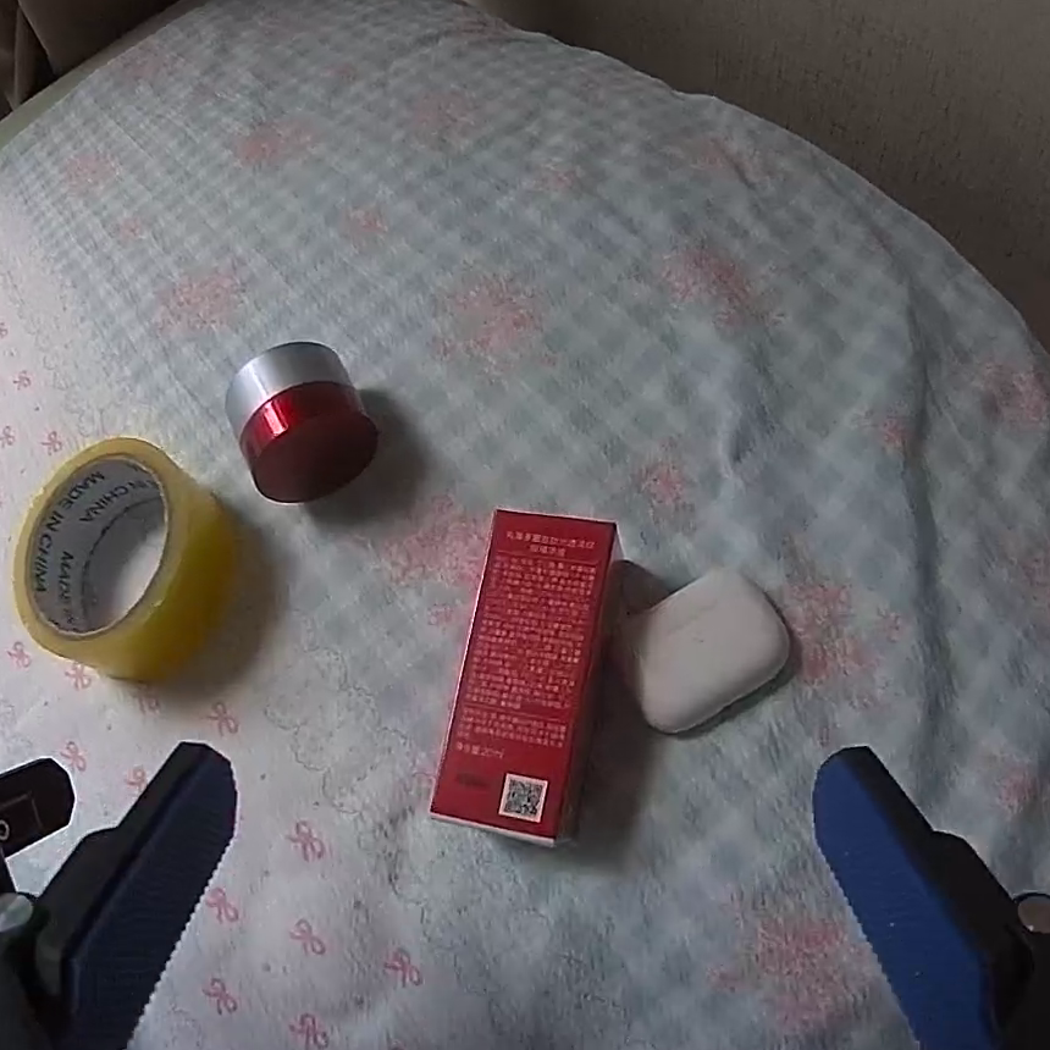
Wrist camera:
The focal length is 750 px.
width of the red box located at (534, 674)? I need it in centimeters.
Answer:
4.4 centimeters.
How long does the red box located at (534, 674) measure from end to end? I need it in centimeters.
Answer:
10.4 centimeters.
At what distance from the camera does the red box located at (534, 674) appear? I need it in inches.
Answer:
9.2 inches.
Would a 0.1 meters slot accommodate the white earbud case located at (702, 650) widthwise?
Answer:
Yes.
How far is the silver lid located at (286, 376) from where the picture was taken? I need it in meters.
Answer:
0.274 meters.
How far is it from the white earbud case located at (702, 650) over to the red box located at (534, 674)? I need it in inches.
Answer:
2.3 inches.
